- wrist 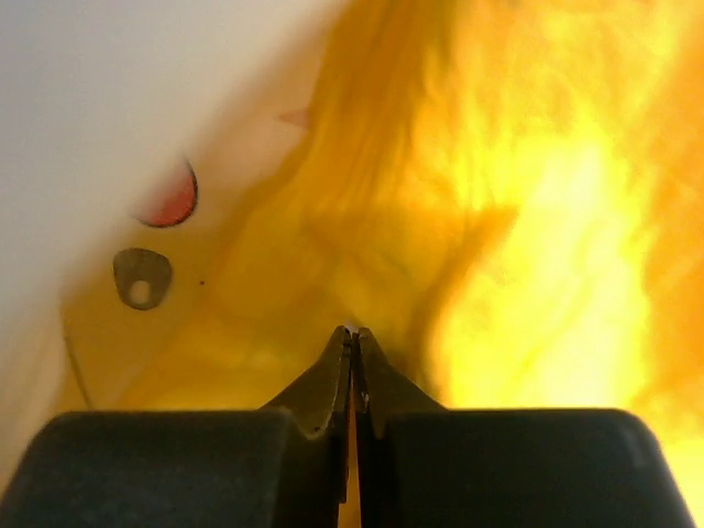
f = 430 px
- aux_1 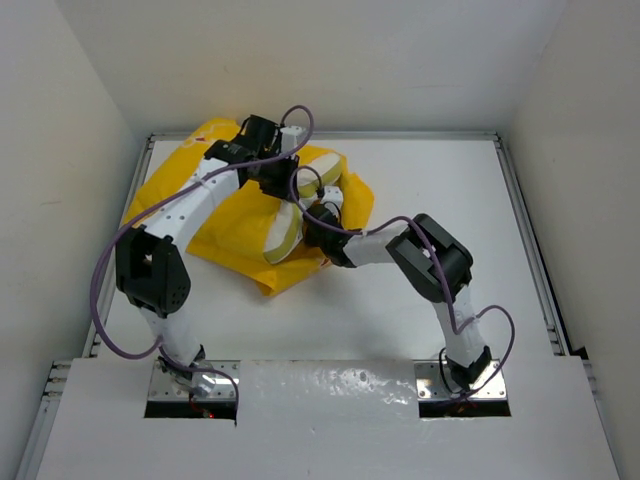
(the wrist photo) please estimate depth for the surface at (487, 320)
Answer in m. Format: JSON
{"estimate_m": 0.134}
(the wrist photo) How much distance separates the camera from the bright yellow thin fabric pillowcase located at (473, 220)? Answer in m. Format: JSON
{"estimate_m": 0.138}
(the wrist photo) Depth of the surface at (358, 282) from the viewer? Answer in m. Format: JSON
{"estimate_m": 0.142}
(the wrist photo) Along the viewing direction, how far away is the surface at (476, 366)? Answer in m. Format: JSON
{"estimate_m": 0.132}
